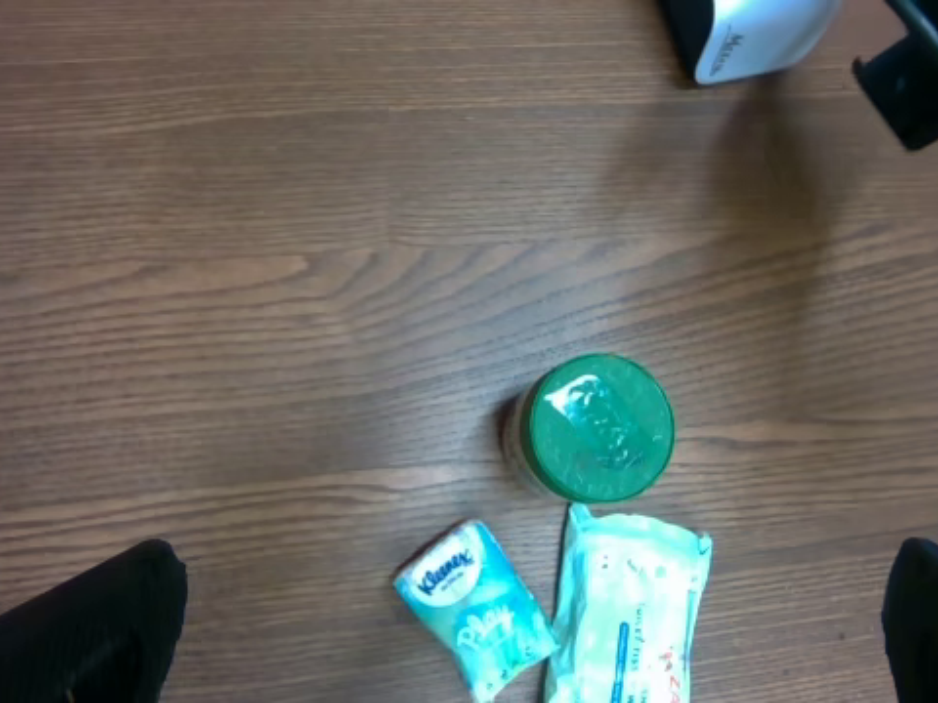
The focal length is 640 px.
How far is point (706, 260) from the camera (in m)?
0.391
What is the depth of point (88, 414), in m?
0.322
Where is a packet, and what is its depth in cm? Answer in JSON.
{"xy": [634, 557], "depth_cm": 32.5}
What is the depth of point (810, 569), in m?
0.362
